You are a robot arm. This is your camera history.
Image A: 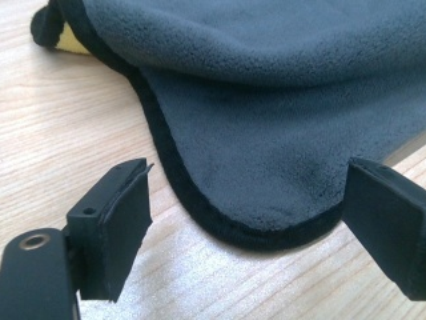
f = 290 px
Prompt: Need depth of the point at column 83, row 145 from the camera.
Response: 147 millimeters

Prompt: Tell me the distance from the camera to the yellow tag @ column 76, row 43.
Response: 175 millimeters

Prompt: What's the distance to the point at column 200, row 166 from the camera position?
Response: 140 millimeters

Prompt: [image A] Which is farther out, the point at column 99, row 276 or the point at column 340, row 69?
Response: the point at column 340, row 69

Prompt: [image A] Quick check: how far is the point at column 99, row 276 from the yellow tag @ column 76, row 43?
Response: 156 millimeters

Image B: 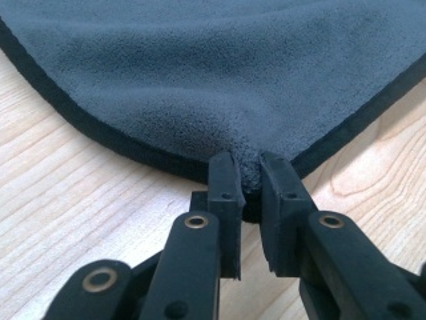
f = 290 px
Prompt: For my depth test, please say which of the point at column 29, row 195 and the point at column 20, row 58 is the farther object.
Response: the point at column 20, row 58

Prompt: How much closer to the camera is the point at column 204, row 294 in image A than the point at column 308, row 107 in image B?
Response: 27 millimeters

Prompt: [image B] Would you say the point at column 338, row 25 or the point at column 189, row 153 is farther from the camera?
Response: the point at column 338, row 25

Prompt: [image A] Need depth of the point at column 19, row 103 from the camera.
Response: 162 millimeters

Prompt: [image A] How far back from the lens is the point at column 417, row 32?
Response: 158 millimeters

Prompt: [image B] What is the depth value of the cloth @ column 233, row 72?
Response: 148 millimeters

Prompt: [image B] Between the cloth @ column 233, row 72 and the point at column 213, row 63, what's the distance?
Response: 11 millimeters

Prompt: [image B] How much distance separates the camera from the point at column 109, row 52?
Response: 152 millimeters

